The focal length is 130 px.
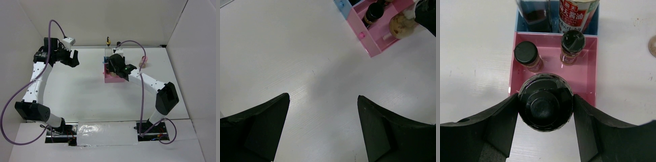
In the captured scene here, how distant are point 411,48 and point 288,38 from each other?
412 mm

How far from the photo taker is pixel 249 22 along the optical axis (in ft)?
1.349

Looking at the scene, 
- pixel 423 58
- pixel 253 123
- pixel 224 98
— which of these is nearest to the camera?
pixel 253 123

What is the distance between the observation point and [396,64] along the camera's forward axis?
1.451 feet

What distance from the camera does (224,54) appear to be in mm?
405

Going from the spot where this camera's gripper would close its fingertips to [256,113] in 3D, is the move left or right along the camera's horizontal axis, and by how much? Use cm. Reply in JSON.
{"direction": "left", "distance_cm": 4.1}

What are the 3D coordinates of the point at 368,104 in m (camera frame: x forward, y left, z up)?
(0.110, -0.034, -0.019)

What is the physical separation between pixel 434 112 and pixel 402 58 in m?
0.215

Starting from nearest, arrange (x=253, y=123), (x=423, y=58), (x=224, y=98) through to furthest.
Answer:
(x=253, y=123) < (x=224, y=98) < (x=423, y=58)

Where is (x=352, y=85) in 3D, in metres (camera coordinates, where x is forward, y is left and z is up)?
(0.431, -0.078, -0.011)

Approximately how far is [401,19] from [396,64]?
167mm

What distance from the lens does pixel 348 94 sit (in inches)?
16.93

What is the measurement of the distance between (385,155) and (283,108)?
0.097 m

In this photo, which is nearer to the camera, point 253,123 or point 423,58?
point 253,123

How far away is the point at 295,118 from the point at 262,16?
33.7 cm

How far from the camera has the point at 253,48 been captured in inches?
16.19

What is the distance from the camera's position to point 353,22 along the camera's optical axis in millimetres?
397

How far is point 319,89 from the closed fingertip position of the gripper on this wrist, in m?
0.275

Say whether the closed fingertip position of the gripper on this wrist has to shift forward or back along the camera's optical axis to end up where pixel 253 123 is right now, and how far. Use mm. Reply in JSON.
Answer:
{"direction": "back", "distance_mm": 69}

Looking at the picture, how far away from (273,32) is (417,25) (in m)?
0.398

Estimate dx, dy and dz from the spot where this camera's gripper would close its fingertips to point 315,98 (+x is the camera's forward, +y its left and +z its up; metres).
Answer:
(0.273, 0.033, -0.036)

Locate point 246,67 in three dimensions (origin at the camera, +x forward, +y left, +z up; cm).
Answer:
(40.9, 25.4, 4.7)

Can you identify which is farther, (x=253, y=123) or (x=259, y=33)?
(x=259, y=33)

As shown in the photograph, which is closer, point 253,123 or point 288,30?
point 253,123

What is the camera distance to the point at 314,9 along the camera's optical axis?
1.395 ft

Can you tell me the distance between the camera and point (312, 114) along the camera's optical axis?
422 mm

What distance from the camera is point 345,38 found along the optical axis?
431 mm
